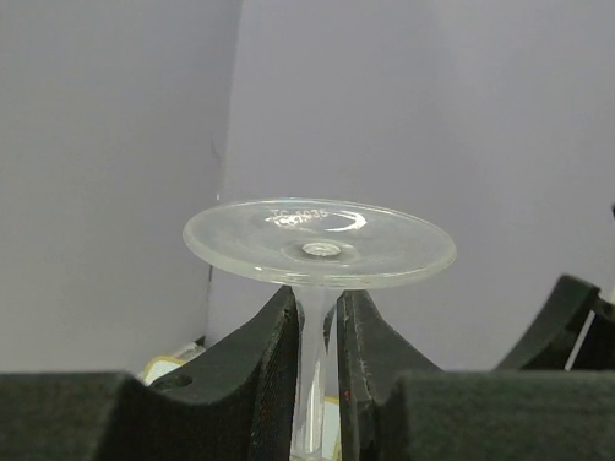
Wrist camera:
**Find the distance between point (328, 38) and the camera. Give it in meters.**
Roughly 0.740 m.

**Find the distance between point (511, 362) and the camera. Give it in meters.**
Roughly 0.239 m.

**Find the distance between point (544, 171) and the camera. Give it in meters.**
Roughly 0.620 m.

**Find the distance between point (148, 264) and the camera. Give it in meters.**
Roughly 0.843 m.

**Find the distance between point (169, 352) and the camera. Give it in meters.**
Roughly 0.975 m.

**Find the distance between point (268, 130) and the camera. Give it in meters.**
Roughly 0.843 m.

